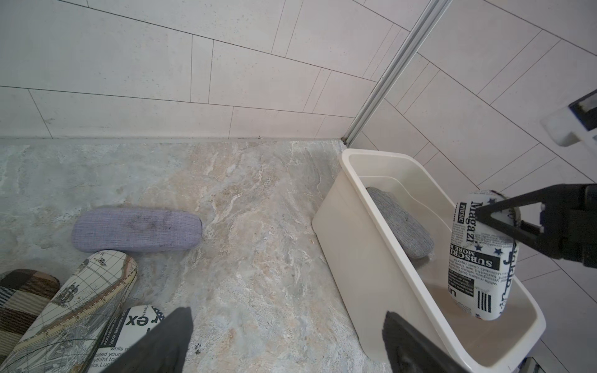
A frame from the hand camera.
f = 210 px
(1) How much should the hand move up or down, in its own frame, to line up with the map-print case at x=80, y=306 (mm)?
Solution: 114 mm down.
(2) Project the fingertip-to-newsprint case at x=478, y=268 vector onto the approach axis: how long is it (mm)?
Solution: ~143 mm.
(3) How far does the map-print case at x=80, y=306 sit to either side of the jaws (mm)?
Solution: 227 mm left.
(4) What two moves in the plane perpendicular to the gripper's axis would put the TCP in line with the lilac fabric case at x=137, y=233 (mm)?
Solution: 212 mm left and 87 mm down.
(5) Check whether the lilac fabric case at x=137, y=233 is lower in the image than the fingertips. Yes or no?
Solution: No.
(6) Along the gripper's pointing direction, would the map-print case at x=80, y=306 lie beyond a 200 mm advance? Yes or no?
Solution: No.
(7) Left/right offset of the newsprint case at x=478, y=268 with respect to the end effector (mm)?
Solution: 251 mm right.
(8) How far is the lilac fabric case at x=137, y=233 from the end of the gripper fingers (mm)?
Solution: ~288 mm.
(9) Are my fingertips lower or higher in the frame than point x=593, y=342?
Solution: Higher.
